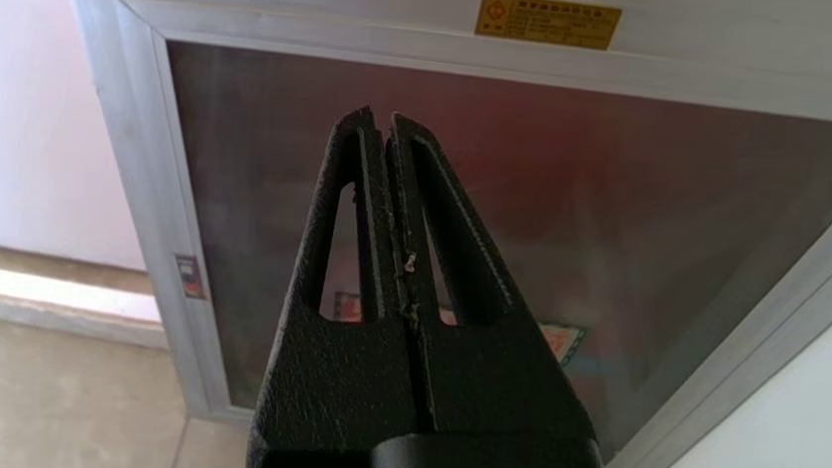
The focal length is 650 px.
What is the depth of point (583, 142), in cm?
46.5
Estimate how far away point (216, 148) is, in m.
0.546
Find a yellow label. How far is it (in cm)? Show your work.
Location: (546, 19)
Edge pixels: (478, 13), (615, 29)
Size in the image = √((615 − 478)² + (29 − 13)²) = 138 px
Actual size ≈ 8.5 cm
Depth = focal length × actual size ÷ size in the image = 650 × 8.5 ÷ 138 = 40.0 cm
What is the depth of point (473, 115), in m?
0.467
